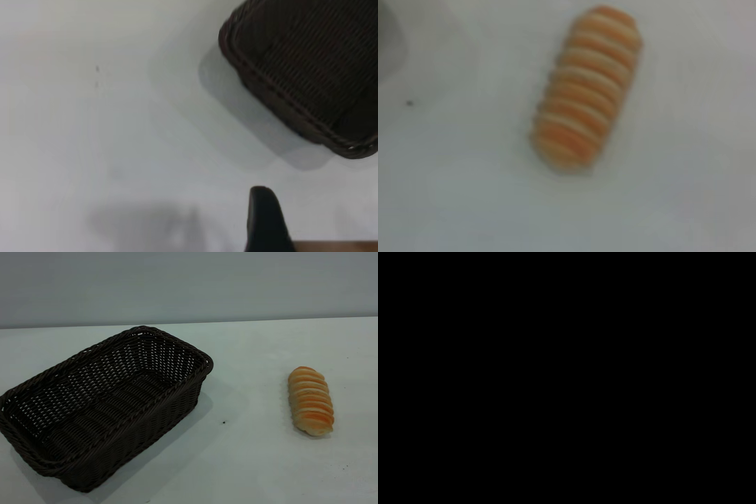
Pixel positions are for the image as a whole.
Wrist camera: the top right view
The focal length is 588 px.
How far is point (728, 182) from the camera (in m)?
0.464
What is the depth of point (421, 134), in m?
0.511
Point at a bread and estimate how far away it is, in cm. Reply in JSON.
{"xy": [587, 86], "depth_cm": 46.4}
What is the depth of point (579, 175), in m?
0.480
